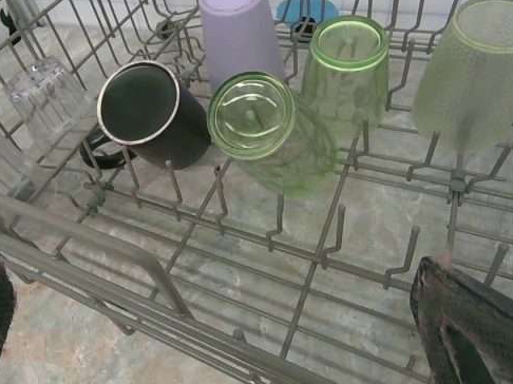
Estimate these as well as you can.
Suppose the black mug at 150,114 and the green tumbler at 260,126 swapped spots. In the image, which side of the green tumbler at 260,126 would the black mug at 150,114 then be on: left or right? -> Right
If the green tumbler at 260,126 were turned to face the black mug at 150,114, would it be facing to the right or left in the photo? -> Left
